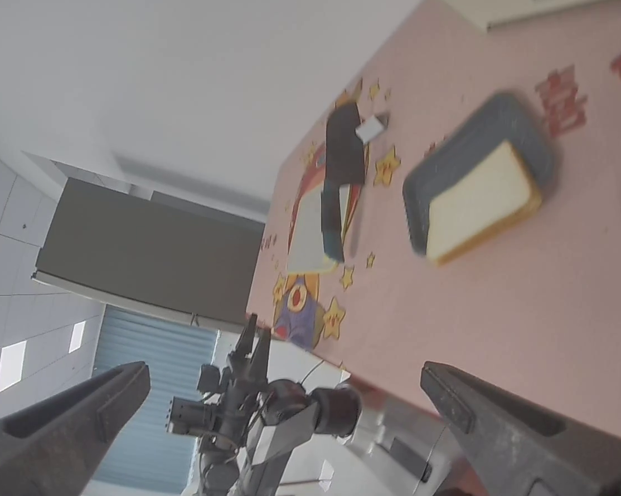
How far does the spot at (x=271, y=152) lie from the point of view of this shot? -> About 1018 mm
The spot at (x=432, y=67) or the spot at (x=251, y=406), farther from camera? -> The spot at (x=251, y=406)
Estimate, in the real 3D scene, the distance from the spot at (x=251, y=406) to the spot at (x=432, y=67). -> About 549 mm
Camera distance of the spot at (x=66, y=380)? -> About 3830 mm
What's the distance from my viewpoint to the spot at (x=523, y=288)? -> About 183 mm
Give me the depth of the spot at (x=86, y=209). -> About 1087 mm
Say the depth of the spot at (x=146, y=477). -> About 4369 mm
